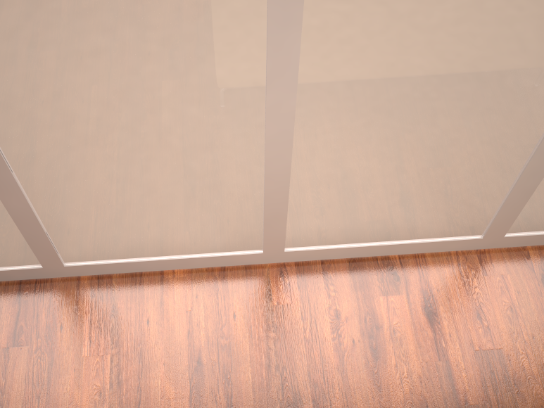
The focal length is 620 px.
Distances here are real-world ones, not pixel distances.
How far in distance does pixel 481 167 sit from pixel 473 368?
88cm

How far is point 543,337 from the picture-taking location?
2.79 m

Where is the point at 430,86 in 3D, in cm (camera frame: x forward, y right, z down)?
(211, 51, -37)

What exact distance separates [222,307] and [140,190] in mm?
735

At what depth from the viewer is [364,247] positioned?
2.91m

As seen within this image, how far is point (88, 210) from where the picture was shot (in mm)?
2484

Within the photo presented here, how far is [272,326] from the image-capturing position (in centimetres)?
279

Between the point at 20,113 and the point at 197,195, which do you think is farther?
the point at 197,195

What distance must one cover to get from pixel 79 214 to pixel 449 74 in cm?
148

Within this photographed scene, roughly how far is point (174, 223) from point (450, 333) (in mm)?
1327

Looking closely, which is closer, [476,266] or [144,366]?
[144,366]

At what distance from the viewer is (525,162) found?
2.50 m

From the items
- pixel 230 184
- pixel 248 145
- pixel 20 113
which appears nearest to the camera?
pixel 20 113

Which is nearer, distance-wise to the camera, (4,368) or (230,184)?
(230,184)

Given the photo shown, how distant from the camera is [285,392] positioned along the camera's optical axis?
8.58 feet

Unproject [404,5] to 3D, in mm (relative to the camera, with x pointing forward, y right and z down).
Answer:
(1842, 365, -544)

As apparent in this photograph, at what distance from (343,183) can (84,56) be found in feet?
3.62

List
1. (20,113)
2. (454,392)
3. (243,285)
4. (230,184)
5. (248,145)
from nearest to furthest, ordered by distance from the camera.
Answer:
1. (20,113)
2. (248,145)
3. (230,184)
4. (454,392)
5. (243,285)

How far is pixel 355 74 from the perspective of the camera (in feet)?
6.67

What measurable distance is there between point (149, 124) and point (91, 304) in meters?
1.11

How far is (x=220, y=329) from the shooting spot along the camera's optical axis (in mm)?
2777

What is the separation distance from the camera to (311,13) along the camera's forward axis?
1.83 m

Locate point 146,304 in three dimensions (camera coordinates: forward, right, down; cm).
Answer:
(284, -59, 46)
